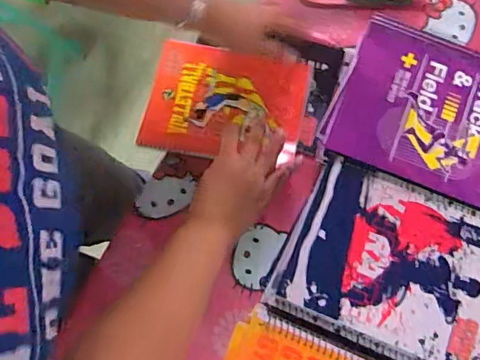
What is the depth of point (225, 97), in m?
0.597
